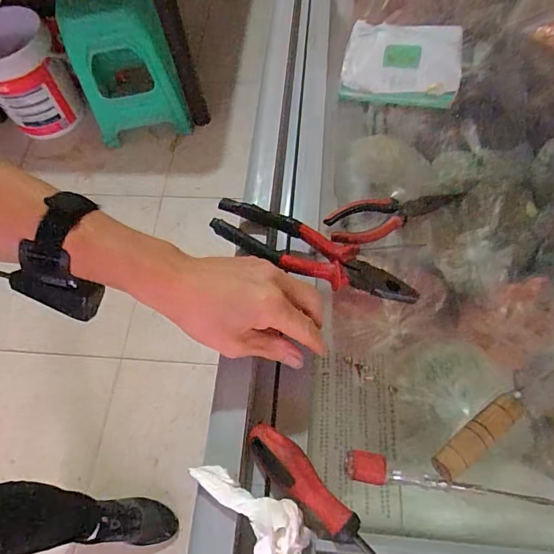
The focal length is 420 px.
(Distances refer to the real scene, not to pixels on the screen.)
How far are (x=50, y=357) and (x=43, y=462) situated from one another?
0.948 feet

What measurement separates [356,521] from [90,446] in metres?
1.012

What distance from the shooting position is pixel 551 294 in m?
0.558

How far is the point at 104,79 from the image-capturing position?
4.820 feet

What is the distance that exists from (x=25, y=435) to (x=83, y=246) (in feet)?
3.575

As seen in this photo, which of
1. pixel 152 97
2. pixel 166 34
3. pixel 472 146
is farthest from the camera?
pixel 152 97

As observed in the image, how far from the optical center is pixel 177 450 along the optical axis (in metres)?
1.095

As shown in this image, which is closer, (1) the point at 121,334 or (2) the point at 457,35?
(2) the point at 457,35

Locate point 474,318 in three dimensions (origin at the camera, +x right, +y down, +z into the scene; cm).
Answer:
(25.9, 5.4, 55.0)

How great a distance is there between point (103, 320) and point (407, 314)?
3.201 feet

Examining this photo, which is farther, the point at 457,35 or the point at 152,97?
the point at 152,97

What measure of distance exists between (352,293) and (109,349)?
915 millimetres

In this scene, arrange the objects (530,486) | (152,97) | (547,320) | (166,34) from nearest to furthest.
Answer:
(530,486) → (547,320) → (166,34) → (152,97)

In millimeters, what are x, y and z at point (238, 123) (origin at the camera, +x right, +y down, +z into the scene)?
(-146, -581, 1582)

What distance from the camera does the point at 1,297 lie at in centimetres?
129.4

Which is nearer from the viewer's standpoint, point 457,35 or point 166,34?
point 457,35

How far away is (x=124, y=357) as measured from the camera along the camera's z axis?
4.017 feet

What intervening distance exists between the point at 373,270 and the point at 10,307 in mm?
1266

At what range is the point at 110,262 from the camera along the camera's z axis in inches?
12.48

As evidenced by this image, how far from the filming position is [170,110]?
1.523m

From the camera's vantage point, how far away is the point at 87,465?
3.565ft

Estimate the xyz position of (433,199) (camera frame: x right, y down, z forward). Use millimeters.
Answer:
(168, -83, 452)

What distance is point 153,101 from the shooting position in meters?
1.493
